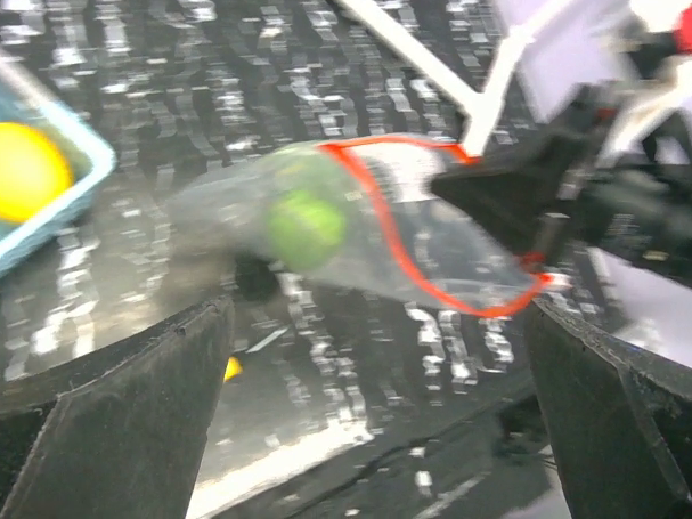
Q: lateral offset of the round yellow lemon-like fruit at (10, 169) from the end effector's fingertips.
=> Compared with the fingertips, the round yellow lemon-like fruit at (10, 169) sits off to the side by 27.5 centimeters to the left.
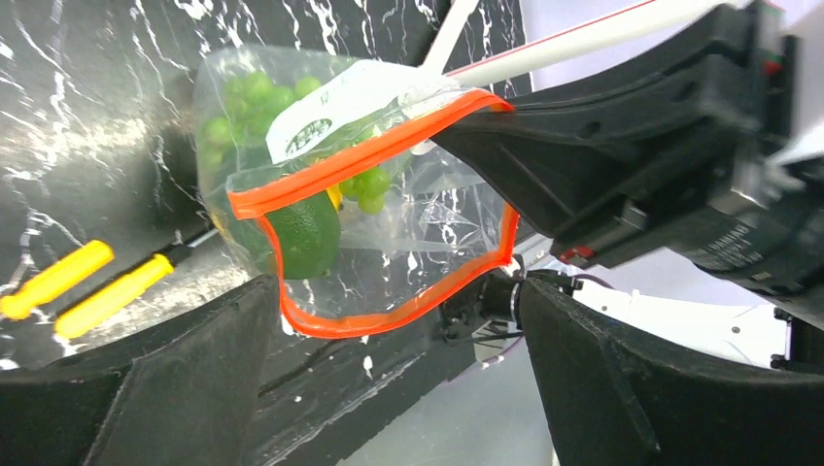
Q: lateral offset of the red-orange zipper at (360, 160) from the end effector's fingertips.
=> Compared with the fingertips, the red-orange zipper at (360, 160) sits off to the side by 1.5 centimeters to the left.
